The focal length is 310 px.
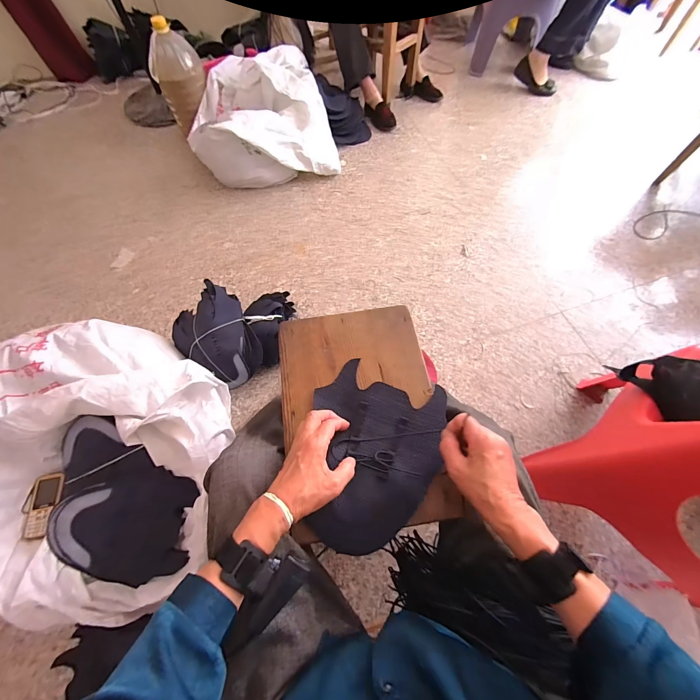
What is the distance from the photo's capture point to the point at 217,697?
0.251 meters

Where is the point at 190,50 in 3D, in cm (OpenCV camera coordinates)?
(-61.7, -115.7, 118.1)

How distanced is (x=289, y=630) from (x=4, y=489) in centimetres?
68.1

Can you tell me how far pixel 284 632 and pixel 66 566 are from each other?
0.536 metres

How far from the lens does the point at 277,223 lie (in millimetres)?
1188

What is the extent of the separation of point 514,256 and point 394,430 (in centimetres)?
96.0

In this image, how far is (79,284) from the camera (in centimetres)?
105.2

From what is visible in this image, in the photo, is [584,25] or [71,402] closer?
[71,402]

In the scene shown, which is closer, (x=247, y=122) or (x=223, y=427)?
(x=223, y=427)

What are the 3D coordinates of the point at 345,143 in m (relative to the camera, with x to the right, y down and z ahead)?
(-0.018, -0.941, 1.393)

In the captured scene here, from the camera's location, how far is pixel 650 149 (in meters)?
1.247

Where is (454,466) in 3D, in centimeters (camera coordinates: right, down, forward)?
(12.1, 13.5, 35.5)

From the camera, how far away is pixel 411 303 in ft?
3.371

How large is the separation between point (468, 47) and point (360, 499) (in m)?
2.542

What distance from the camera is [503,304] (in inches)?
39.90

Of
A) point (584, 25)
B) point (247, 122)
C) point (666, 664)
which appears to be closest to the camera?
point (666, 664)

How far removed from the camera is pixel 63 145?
54.85 inches

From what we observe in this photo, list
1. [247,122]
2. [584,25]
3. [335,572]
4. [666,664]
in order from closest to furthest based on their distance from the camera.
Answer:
1. [666,664]
2. [335,572]
3. [247,122]
4. [584,25]

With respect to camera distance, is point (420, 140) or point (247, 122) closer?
point (247, 122)

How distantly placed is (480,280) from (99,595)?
50.02 inches

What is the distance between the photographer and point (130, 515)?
0.617 metres

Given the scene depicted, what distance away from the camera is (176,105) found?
1.259 m

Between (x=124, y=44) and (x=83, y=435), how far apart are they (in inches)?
79.66
